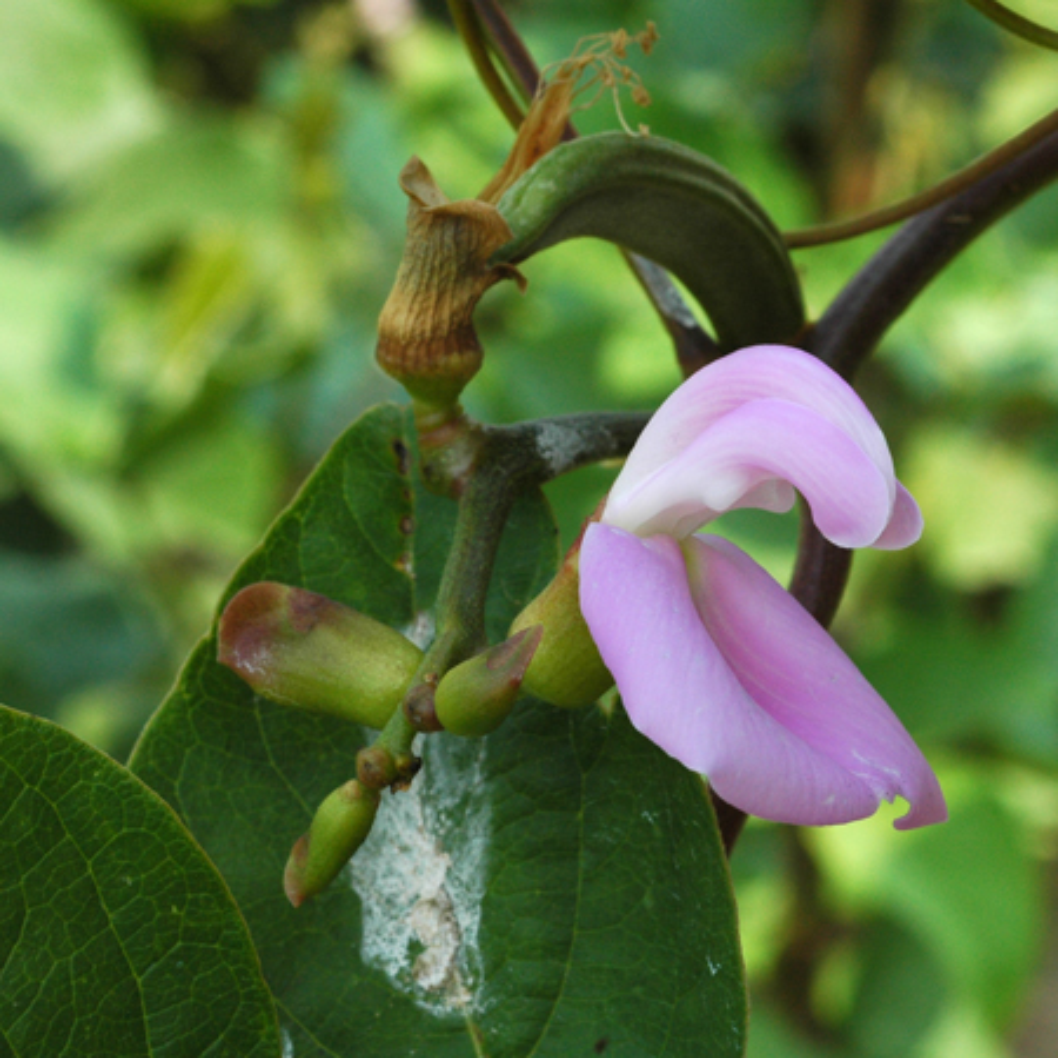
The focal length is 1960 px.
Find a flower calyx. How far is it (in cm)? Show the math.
Position in the image: (440, 290)
Edge pixels: (424, 405), (429, 170)
Size in the image = √((429 - 424)² + (405 - 170)²) = 235 px
Real size ≈ 1.4 cm
Depth = focal length × real size / size in the image = 1960 × 1.4 / 235 = 11.7 cm
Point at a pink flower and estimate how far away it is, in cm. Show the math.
Position in the image: (737, 614)
Edge pixels: (718, 360), (788, 821)
Size in the image = √((788 - 718)² + (821 - 360)²) = 466 px
Real size ≈ 2.6 cm
Depth = focal length × real size / size in the image = 1960 × 2.6 / 466 = 10.9 cm
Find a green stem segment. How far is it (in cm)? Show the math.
Position in the image: (480, 541)
Edge pixels: (363, 781), (551, 419)
Size in the image = √((551 - 363)² + (781 - 419)²) = 408 px
Real size ≈ 2.5 cm
Depth = focal length × real size / size in the image = 1960 × 2.5 / 408 = 12.0 cm
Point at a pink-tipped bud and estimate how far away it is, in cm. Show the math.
Position in the image: (316, 654)
Edge pixels: (222, 619), (407, 685)
Size in the image = √((407 - 222)² + (685 - 619)²) = 196 px
Real size ≈ 1.2 cm
Depth = focal length × real size / size in the image = 1960 × 1.2 / 196 = 12.0 cm
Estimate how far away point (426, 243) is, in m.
0.111
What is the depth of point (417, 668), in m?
0.113
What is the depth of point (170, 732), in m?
0.129
